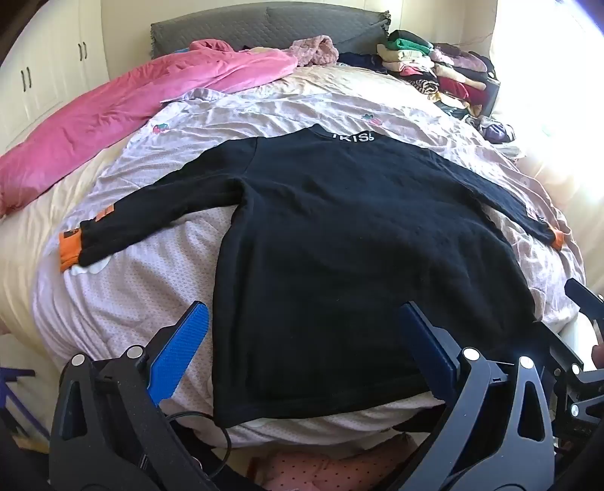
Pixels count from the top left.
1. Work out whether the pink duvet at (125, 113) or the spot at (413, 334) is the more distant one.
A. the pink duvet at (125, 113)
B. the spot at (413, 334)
A. the pink duvet at (125, 113)
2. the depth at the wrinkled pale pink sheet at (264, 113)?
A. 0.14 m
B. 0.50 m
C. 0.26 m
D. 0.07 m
B. 0.50 m
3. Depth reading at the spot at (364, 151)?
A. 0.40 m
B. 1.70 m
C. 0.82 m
A. 0.40 m
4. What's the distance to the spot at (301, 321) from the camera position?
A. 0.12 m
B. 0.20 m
B. 0.20 m
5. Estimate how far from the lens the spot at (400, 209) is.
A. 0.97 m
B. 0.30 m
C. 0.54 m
B. 0.30 m
